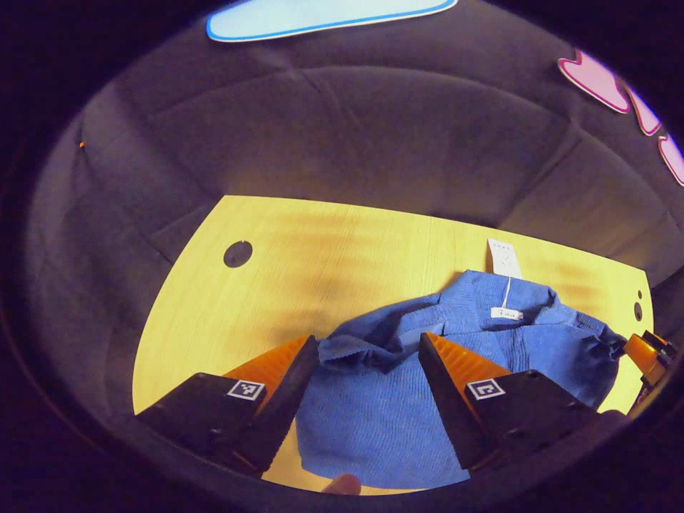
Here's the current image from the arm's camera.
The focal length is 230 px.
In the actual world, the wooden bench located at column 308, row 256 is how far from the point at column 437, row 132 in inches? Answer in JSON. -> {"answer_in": 11.0}
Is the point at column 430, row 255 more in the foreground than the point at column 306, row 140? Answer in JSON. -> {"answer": false}
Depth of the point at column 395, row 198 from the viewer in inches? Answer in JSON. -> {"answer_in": 13.9}
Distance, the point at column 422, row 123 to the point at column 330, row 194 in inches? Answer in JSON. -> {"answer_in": 8.3}
